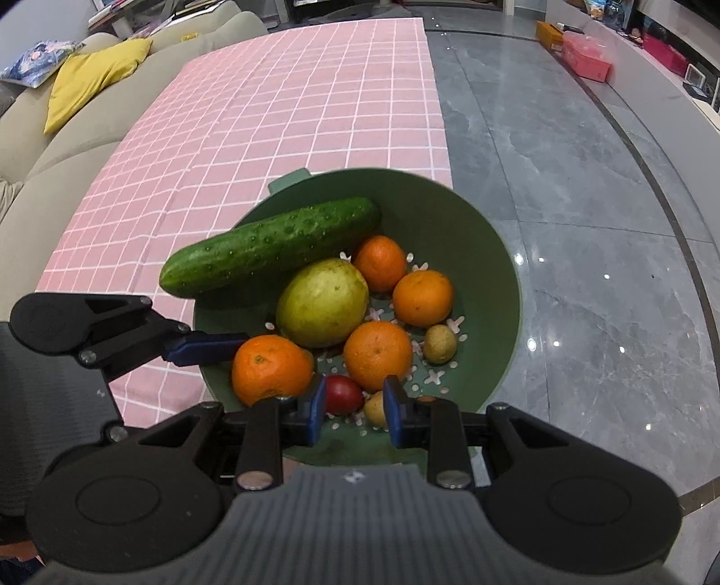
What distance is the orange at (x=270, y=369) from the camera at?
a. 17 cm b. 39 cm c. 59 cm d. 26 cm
a
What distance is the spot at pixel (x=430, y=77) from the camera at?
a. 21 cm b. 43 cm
b
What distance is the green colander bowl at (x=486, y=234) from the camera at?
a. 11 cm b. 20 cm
b
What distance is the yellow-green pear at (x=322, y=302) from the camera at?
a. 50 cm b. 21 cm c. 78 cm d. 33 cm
b
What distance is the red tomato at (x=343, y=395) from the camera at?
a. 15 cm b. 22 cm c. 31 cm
b
